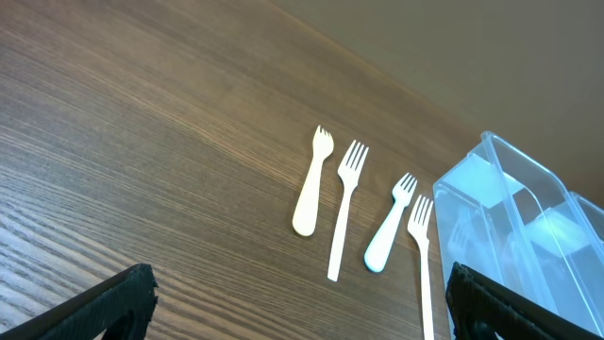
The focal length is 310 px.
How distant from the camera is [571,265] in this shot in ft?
1.160

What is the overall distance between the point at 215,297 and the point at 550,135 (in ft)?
2.384

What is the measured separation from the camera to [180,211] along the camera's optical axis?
23.5 centimetres

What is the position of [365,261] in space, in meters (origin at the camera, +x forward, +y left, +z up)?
(0.287, -0.059, -0.084)

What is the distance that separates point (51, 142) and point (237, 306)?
0.585 feet

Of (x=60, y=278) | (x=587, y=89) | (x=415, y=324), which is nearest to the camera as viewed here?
(x=60, y=278)

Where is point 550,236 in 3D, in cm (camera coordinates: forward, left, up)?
(38.3, -31.4, -8.3)

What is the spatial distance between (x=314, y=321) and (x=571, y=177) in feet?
2.476

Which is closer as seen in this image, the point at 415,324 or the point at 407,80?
the point at 415,324

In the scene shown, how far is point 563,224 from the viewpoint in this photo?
374 mm

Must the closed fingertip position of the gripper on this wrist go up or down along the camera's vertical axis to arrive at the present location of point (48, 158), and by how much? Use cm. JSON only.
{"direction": "up", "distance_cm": 4.2}

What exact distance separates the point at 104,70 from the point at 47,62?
0.133 feet

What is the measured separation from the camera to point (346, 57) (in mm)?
566

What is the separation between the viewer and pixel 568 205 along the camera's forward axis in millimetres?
373

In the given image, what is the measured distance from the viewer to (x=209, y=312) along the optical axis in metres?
0.202

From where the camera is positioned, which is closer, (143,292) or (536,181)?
(143,292)

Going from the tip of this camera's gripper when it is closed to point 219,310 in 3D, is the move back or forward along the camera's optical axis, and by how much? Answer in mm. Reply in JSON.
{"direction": "forward", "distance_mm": 110}

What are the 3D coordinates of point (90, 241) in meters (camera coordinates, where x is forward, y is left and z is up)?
(0.193, 0.135, -0.045)

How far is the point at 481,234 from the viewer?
0.316 meters

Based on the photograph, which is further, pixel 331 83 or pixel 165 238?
pixel 331 83

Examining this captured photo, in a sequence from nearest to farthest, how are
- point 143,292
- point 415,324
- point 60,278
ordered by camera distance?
point 143,292 → point 60,278 → point 415,324

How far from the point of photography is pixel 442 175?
46.3cm

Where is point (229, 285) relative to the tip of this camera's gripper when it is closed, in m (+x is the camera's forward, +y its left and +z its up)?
(0.123, 0.051, -0.048)

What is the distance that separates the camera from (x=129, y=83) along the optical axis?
28.6cm

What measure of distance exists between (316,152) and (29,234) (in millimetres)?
249

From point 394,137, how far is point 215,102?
0.269 m

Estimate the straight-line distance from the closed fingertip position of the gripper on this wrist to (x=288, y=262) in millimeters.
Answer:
162
